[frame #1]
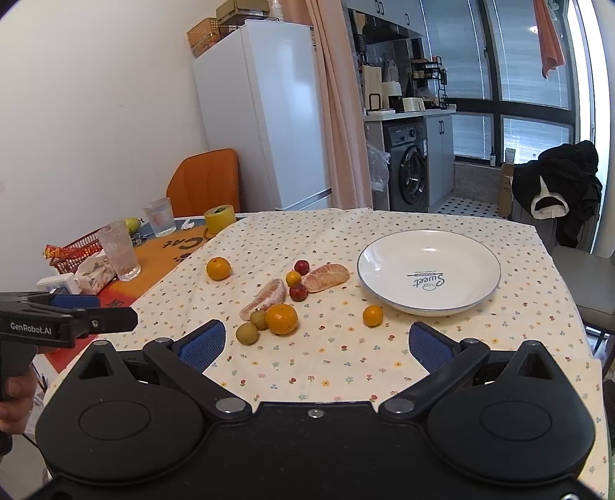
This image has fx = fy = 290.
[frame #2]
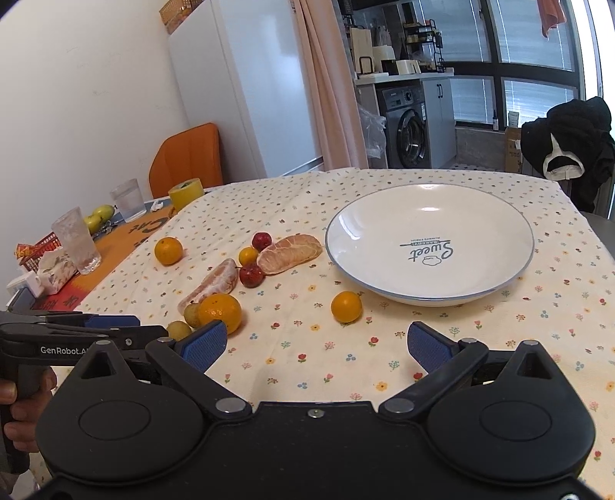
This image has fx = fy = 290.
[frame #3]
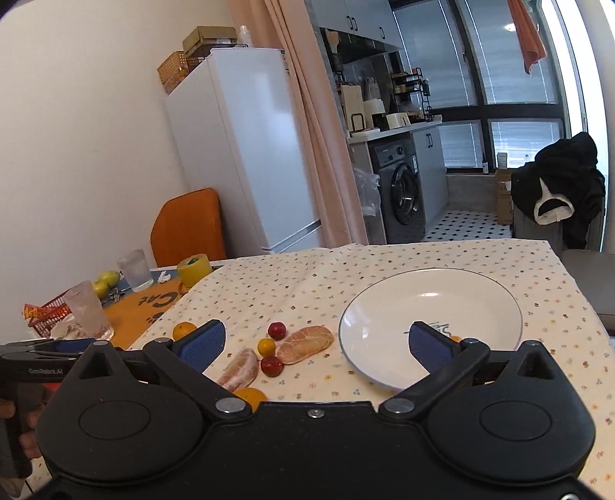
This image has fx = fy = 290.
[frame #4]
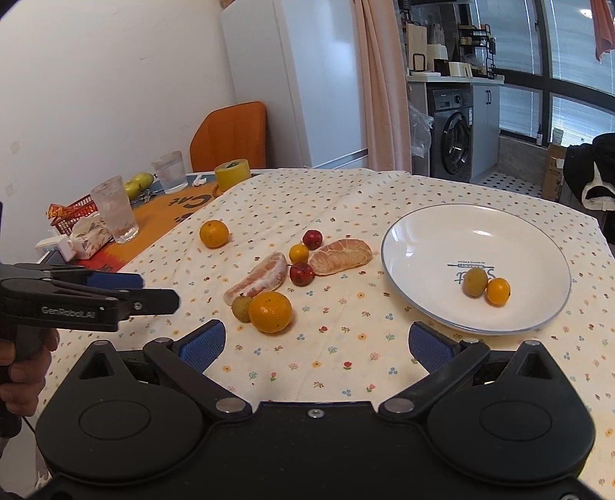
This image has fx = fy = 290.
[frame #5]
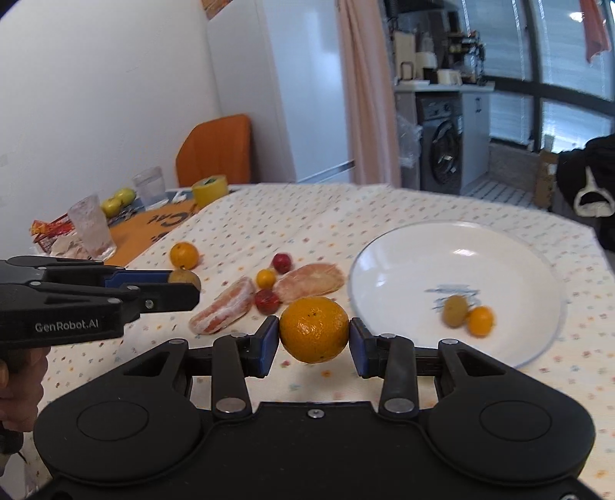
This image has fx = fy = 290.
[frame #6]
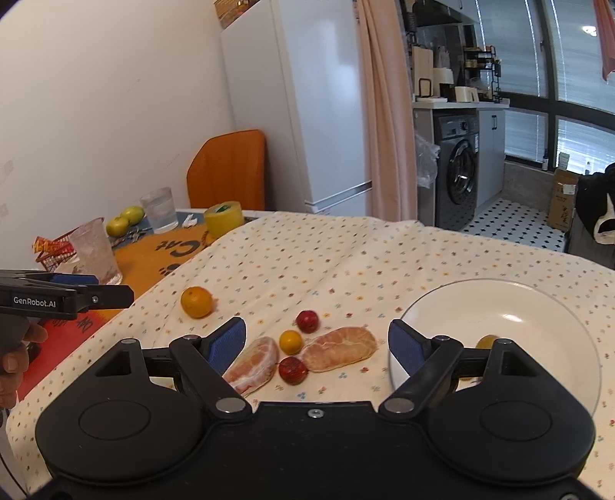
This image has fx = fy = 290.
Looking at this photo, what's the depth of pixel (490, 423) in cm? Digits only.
4
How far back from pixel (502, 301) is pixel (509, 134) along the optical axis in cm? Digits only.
180
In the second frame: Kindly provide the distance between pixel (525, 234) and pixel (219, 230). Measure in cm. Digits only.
42
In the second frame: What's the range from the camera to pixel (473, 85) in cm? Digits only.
205
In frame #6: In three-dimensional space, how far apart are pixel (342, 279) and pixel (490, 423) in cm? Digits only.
33
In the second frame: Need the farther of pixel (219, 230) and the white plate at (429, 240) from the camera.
pixel (219, 230)
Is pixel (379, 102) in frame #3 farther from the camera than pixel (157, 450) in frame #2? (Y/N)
Y
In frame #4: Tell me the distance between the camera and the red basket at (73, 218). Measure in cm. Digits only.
54
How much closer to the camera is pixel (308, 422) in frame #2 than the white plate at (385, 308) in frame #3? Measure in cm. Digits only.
31
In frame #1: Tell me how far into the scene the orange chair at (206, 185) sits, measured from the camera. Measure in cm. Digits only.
130
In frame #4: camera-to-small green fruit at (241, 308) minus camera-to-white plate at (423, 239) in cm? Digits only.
-5
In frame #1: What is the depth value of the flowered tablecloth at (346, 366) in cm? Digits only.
29
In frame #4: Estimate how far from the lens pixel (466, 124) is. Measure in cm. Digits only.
167
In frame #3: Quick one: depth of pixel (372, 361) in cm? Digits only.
29
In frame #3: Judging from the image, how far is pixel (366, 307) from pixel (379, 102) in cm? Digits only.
213
